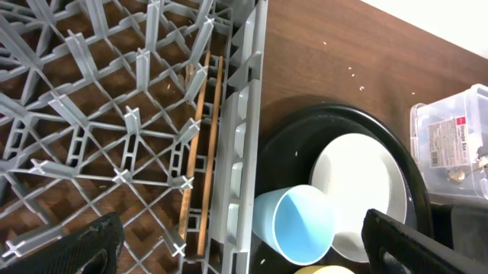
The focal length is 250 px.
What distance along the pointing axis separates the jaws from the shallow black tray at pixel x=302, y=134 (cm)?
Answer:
26.9 cm.
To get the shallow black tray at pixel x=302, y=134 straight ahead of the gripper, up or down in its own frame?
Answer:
You'd move down.
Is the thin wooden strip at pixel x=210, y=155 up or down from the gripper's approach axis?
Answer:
Shift down.
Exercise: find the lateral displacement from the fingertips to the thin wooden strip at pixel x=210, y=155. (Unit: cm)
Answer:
4.0 cm left, approximately.
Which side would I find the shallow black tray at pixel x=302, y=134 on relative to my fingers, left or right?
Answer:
The answer is right.
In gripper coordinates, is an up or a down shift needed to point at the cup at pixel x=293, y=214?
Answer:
Shift down.
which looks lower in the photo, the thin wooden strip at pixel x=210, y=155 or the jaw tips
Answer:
The jaw tips are lower in the photo.
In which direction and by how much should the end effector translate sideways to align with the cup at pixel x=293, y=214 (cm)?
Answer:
6.1 cm right, more or less.
